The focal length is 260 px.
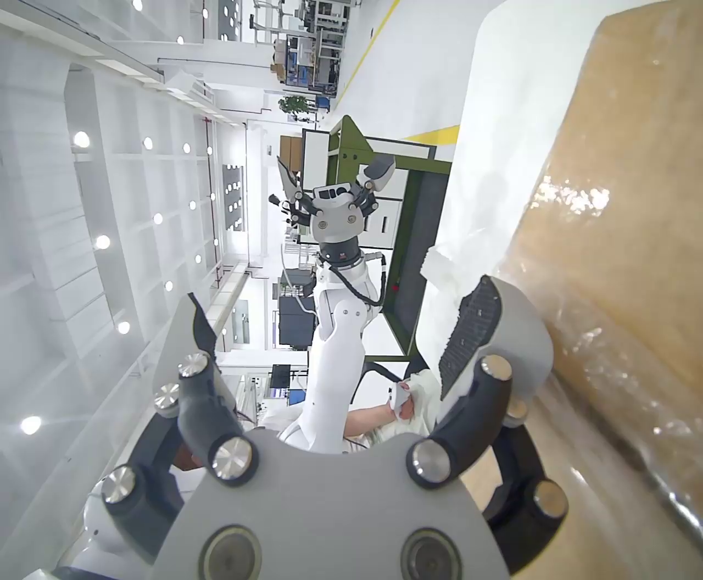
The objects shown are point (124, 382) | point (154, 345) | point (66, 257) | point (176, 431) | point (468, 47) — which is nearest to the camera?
point (176, 431)

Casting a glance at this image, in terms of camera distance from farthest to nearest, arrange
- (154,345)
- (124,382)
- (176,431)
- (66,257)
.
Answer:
(154,345), (124,382), (66,257), (176,431)

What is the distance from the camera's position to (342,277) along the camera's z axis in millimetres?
355

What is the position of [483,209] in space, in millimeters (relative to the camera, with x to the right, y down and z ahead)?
(199, -96, 364)

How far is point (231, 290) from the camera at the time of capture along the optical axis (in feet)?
20.811

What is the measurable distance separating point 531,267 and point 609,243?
32mm

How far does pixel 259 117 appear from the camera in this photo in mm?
5649

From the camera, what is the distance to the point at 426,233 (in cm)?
93.3

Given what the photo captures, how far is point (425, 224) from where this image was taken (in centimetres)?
93.4

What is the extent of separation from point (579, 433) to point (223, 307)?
22.205 ft

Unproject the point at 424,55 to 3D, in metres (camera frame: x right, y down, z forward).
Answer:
(0.581, -1.574, 1.766)

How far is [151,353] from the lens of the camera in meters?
4.831

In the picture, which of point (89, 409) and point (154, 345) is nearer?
point (89, 409)

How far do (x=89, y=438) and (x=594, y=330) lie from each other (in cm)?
528.4

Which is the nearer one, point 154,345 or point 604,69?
point 604,69

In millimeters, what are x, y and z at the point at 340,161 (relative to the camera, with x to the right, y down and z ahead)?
(-7, -267, 604)

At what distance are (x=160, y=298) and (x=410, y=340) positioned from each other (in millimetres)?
5624

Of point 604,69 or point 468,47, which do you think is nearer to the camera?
point 604,69

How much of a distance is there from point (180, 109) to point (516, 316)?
7.084 meters

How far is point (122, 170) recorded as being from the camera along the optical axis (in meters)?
4.060

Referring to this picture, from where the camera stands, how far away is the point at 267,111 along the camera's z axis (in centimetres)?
556.4

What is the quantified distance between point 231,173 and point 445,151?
5847 millimetres

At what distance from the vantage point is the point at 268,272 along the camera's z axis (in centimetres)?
651.7
